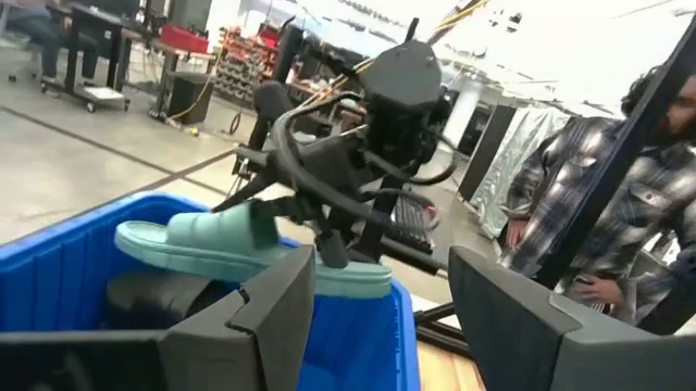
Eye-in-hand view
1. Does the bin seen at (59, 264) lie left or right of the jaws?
Left.
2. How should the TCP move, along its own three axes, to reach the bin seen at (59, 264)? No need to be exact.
33 centimeters left, 14 centimeters down, 24 centimeters forward.
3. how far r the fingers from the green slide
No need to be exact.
Approximately 27 centimeters.
